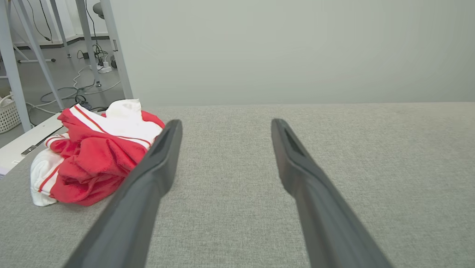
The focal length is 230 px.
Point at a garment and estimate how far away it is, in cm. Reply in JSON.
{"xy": [103, 146], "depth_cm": 26.1}
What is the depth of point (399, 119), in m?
0.398
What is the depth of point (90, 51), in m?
1.440
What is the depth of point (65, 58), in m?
2.216
